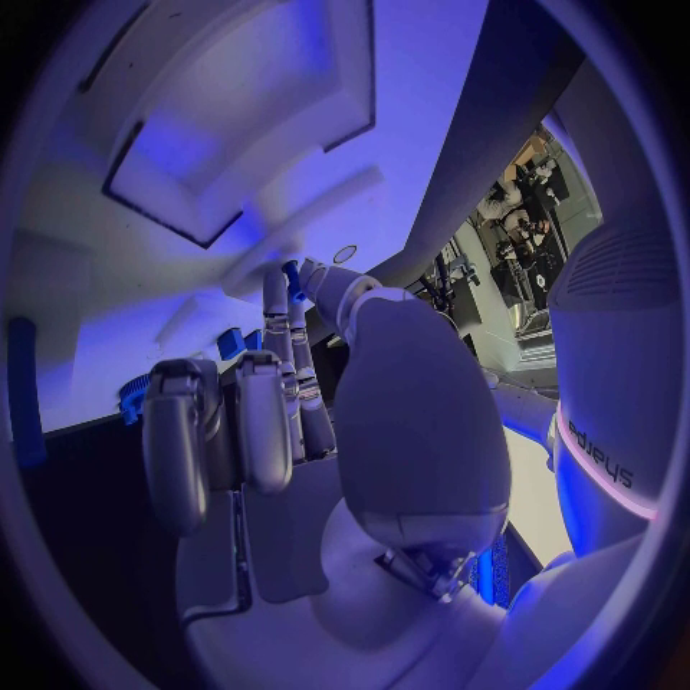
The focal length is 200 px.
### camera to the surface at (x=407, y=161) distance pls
10 centimetres.

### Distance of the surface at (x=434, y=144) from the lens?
9 centimetres.

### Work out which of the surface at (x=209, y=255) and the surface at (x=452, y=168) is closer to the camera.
The surface at (x=209, y=255).

